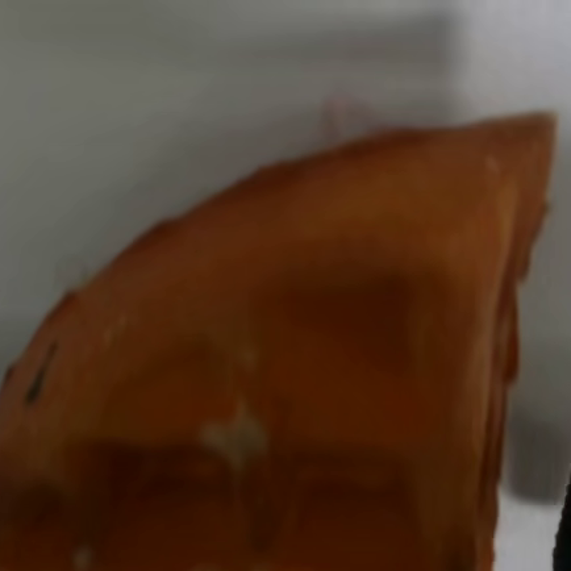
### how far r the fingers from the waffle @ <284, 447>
3.1 centimetres.

